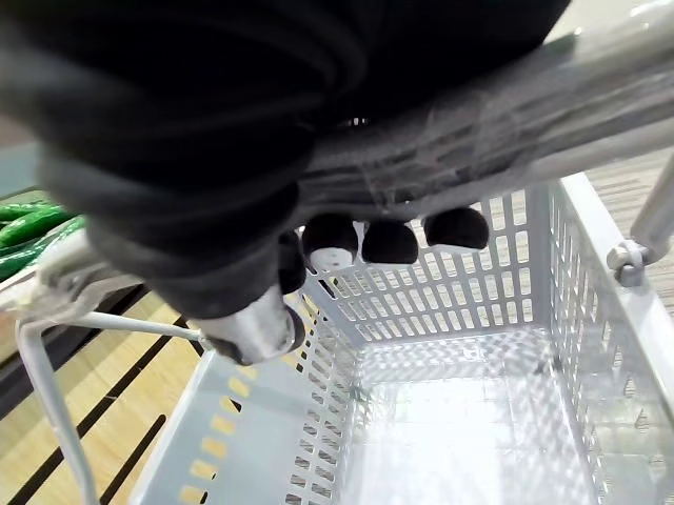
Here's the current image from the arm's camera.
Between point x=568, y=484 and point x=550, y=53, the one that comes first in depth is point x=550, y=53.
The distance from the camera to point x=233, y=286 is 7 cm.
Relative to the camera, the basket handle near x=527, y=106 sits at a depth of 6 cm.
Taking depth into account, the basket handle near x=527, y=106 and point x=442, y=479 are 32 cm apart.
From the viewpoint of this photo, point x=348, y=471 is 32 cm away.
The actual distance between point x=550, y=53 and point x=348, y=471 is close to 36 cm.
